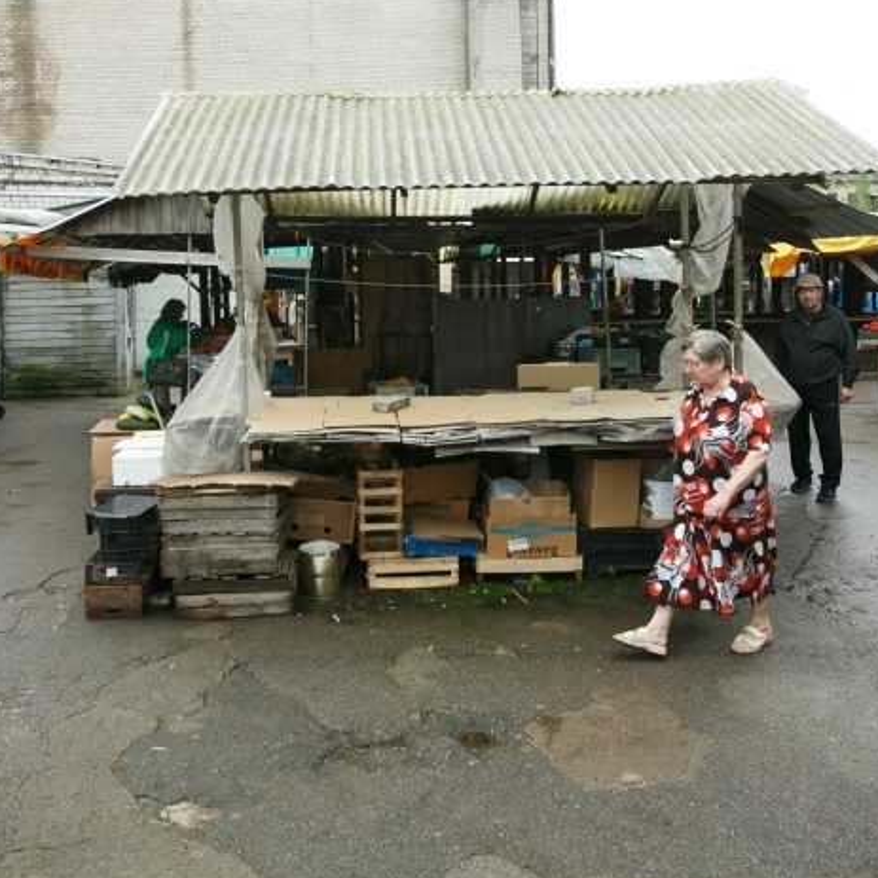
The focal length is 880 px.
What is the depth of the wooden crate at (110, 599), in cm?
551.2
